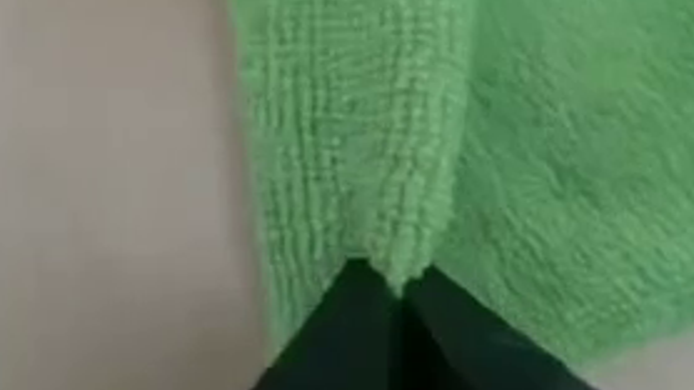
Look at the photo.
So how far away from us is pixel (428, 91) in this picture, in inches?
4.9
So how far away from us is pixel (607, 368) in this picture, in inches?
5.2
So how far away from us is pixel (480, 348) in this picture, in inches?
3.1
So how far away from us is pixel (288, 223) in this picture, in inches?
4.8
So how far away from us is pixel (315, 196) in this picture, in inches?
4.8
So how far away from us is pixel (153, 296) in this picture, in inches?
4.8
